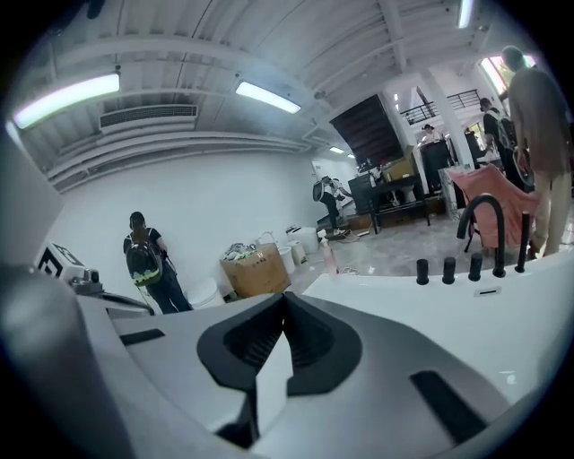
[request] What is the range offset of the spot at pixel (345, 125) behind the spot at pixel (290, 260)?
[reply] 0.69m
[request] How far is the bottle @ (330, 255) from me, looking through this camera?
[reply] 0.61m
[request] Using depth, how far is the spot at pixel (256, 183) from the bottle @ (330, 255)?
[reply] 2.58m
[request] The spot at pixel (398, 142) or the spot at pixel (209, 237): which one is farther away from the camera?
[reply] The spot at pixel (398, 142)
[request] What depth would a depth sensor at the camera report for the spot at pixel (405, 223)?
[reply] 2.13m
